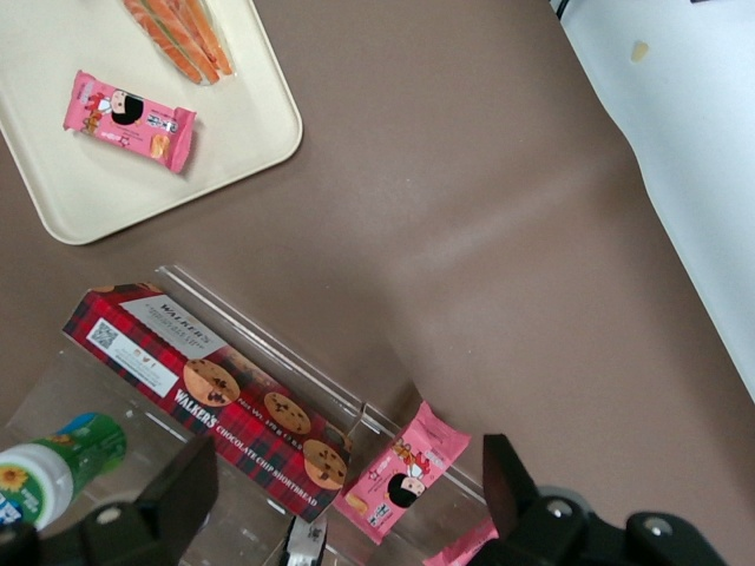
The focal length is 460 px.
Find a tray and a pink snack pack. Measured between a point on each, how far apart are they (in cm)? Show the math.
Tray: at (90, 188), depth ≈ 43.7 cm
Pink snack pack: at (132, 123), depth ≈ 40.0 cm
Difference in the image plane ≈ 7.9 cm
Depth difference = 43.7 - 40.0 = 3.7 cm
Straight-line distance = sqrt(difference in the image plane^2 + depth difference^2) = sqrt(7.9^2 + 3.7^2) = 8.7 cm
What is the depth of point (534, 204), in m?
0.442
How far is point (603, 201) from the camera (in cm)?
44.2
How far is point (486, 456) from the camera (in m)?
0.131
